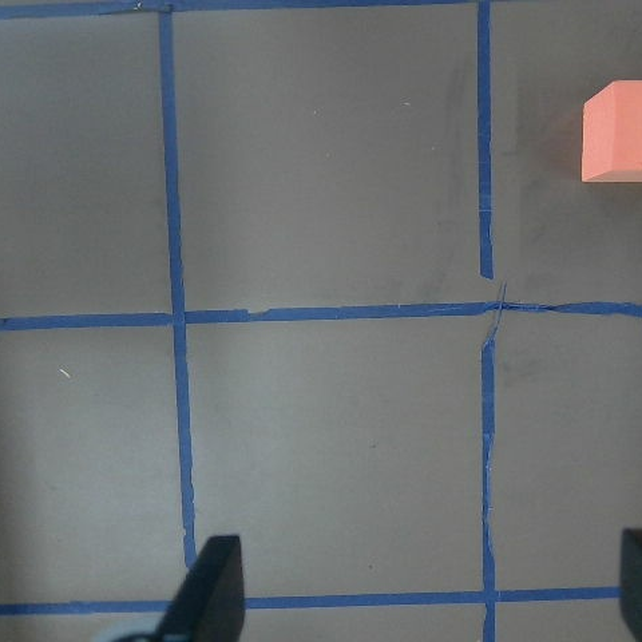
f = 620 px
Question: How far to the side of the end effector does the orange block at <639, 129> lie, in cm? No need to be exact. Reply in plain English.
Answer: That's 16 centimeters to the right.

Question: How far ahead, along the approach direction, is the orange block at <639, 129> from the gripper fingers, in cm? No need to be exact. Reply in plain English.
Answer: About 28 centimeters along the axis.

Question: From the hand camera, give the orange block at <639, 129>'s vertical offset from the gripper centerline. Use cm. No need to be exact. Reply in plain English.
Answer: You need 16 centimeters up.

